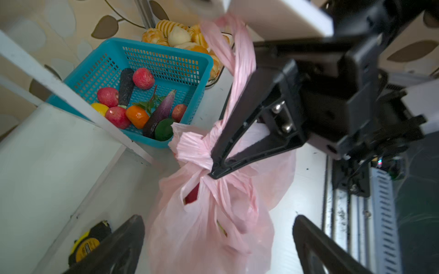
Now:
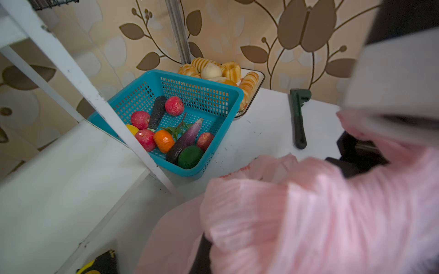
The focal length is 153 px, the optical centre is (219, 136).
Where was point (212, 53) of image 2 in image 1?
[178, 13]
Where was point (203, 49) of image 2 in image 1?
[167, 9]
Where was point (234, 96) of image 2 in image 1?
[204, 64]
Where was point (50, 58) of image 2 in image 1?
out of view
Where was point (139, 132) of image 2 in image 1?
[109, 110]
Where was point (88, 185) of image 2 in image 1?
[65, 167]
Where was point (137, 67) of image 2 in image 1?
[92, 35]
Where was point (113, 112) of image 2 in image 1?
[73, 93]
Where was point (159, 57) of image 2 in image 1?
[117, 21]
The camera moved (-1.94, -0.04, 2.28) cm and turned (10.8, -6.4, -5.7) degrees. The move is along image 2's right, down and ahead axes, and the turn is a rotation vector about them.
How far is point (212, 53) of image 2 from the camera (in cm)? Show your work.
Same point in image 1: (178, 13)
Lens distortion: small, but non-square pixels can throw off triangulation
Estimated depth ~ 65.8 cm
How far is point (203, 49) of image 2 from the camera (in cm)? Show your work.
Same point in image 1: (167, 9)
Lens distortion: small, but non-square pixels can throw off triangulation
Estimated depth ~ 66.8 cm
